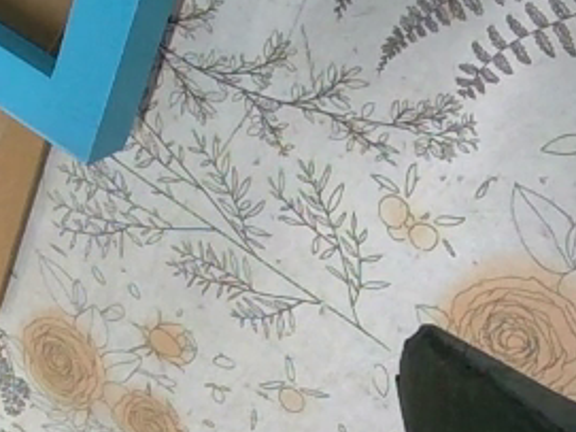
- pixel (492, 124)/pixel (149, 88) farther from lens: pixel (149, 88)
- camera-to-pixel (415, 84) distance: 24.6 cm
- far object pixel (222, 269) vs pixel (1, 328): pixel (1, 328)
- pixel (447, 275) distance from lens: 26.1 cm
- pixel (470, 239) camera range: 25.5 cm
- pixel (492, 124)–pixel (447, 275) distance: 4.5 cm
